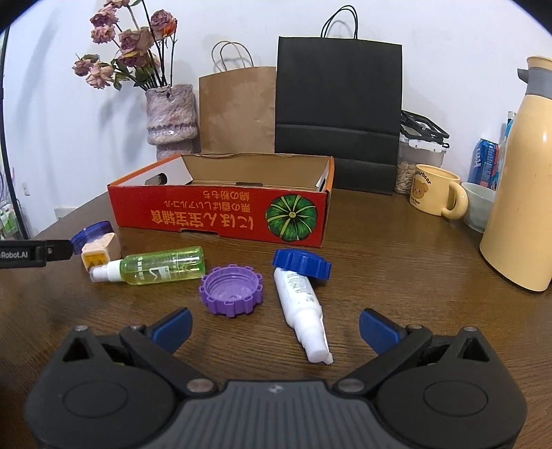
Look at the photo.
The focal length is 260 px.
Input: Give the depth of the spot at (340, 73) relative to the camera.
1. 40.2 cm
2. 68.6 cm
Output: 1
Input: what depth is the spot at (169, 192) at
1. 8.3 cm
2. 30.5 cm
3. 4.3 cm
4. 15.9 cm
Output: 2
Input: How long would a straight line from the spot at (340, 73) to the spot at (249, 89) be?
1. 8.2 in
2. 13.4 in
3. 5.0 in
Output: 1
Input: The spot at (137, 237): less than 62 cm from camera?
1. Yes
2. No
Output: 1
